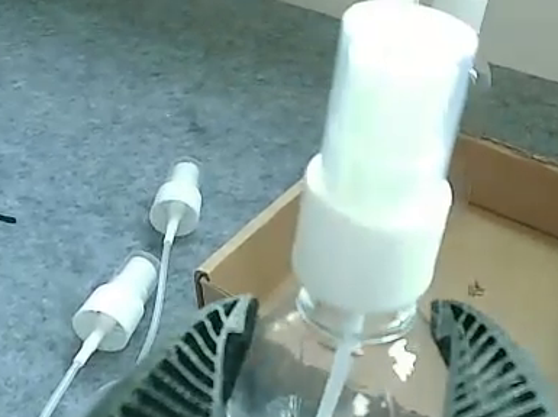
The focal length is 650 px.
farther from camera: the point at (184, 249) or the point at (392, 86)? Tell me briefly.
=> the point at (184, 249)
how far away is the point at (381, 204) from the camera in this shot
Answer in a sentence.
=> It's 9.0 centimetres away.
Which is closer: the point at (218, 16), the point at (239, 351)? Answer in a sentence.
=> The nearer one is the point at (239, 351).
Give me the range from the camera to the point at (158, 18). Tell me briefly.
=> About 51.9 centimetres.
How far is the point at (376, 355) from me, looking through this camera? Answer in a sentence.
=> That's 10.8 centimetres.
dist the point at (184, 249) to the point at (381, 204)? Tell me briefly.
=> Just about 24.0 centimetres.
